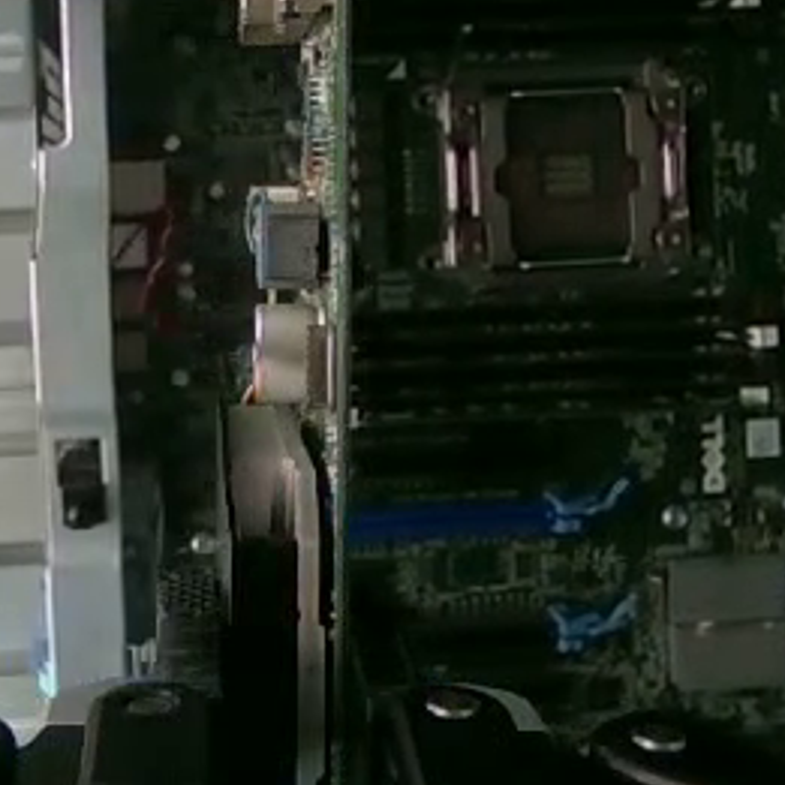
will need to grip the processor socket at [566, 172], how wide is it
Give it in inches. Approx. 3.3 inches.
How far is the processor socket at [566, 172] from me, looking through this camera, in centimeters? Approx. 40.7 centimeters.
